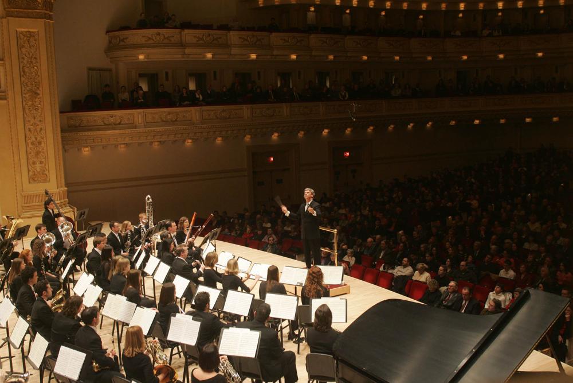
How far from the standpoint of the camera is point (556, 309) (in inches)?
207

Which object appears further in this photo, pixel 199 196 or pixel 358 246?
pixel 199 196

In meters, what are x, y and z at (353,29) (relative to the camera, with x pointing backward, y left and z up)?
(-24.05, -2.71, 6.57)

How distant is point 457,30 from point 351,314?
20.5 metres

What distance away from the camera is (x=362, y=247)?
14.0 metres

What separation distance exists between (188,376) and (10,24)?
36.9 feet

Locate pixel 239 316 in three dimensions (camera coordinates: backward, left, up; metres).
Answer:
(-8.78, 0.70, -1.85)

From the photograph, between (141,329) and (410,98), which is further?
(410,98)

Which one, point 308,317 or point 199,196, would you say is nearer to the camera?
point 308,317

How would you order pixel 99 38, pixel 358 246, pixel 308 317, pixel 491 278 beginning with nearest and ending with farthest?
pixel 308 317
pixel 491 278
pixel 358 246
pixel 99 38

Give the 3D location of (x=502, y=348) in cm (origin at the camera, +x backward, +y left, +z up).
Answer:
(-507, -185, -134)

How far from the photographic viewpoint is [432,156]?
1056 inches

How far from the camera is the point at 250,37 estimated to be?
20.7 metres

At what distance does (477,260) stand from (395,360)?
7.50m

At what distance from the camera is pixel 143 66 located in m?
20.1

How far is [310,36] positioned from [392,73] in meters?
5.66

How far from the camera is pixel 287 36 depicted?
70.6ft

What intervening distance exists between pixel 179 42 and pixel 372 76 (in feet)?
31.3

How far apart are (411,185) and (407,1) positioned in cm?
907

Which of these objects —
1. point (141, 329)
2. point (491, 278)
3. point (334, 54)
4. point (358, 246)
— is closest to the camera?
point (141, 329)

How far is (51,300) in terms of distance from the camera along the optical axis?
842 centimetres

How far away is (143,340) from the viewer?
5844 millimetres

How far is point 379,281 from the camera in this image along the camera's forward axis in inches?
449
